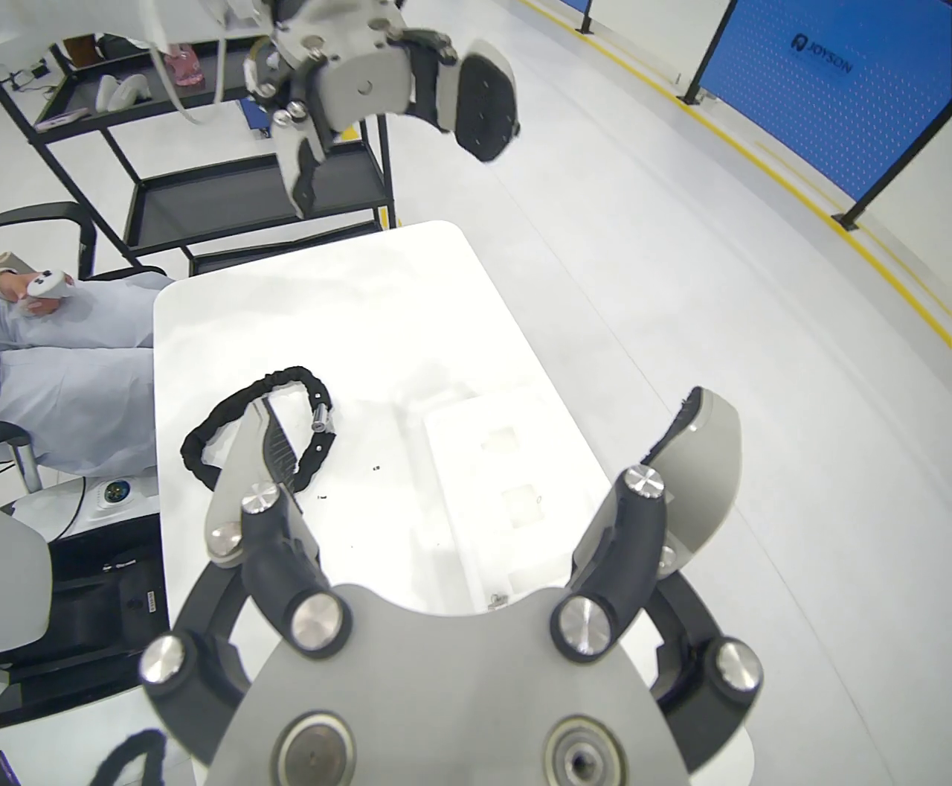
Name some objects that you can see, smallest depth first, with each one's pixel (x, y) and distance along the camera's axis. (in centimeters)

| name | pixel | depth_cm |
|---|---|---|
| pink object | [182, 59] | 74.1 |
| black utility cart | [181, 210] | 101.1 |

